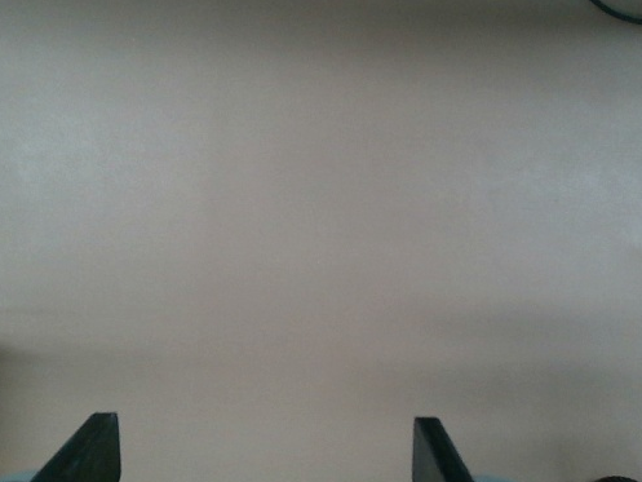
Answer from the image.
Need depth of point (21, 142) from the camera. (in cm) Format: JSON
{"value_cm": 52.6}
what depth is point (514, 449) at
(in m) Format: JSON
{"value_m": 0.559}
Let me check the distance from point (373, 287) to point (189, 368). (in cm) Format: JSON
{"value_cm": 22.1}
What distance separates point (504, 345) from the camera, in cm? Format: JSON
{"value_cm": 55.3}
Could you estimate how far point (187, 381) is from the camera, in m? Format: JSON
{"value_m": 0.544}
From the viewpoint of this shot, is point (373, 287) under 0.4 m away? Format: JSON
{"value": false}
